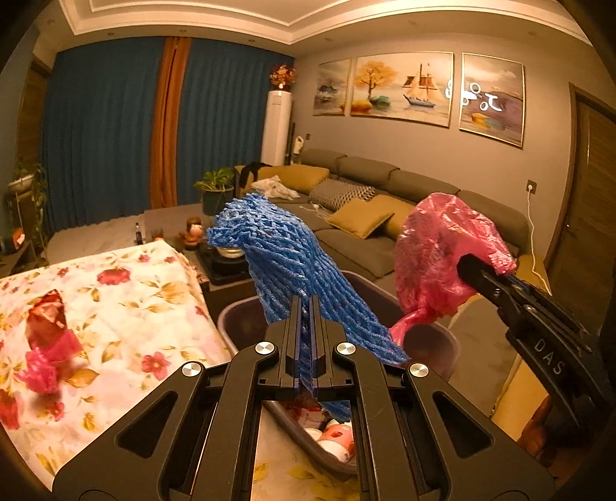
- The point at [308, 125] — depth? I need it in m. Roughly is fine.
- 2.96 m.
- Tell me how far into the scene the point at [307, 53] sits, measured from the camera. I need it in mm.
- 2618 mm.
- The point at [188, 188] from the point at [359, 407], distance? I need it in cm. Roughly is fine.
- 327 cm.
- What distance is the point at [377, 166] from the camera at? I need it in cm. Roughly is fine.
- 209 cm.
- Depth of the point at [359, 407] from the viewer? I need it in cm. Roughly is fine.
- 5 cm.
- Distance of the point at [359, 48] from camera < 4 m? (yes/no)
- Yes.
